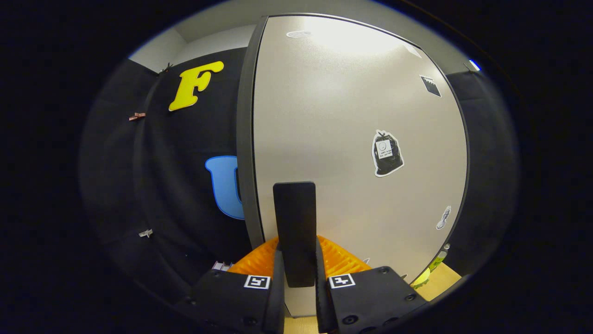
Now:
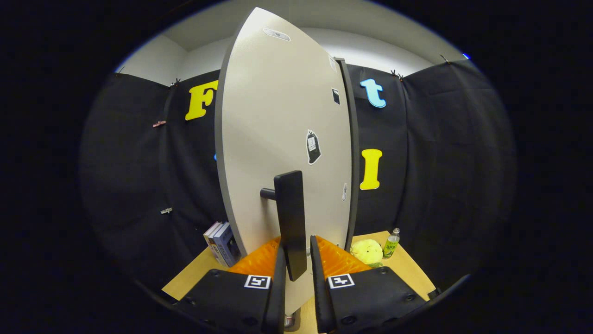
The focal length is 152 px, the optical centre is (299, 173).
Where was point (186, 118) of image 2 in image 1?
[170, 108]
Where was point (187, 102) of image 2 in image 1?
[175, 88]
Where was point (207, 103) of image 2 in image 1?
[201, 88]
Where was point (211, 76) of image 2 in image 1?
[212, 57]
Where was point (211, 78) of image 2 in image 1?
[211, 59]
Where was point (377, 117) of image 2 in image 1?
hidden
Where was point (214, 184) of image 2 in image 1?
[204, 200]
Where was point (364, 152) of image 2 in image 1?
hidden
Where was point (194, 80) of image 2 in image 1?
[189, 63]
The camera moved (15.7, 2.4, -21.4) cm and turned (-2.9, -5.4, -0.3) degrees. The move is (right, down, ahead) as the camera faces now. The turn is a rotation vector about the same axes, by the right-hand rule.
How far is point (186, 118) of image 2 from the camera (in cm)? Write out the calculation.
Match in image 1: (170, 108)
Lens distortion: too large to triangulate
Depth ≈ 68.6 cm
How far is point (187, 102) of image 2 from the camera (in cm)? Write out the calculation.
Match in image 1: (175, 88)
Lens distortion: too large to triangulate
Depth ≈ 66.8 cm
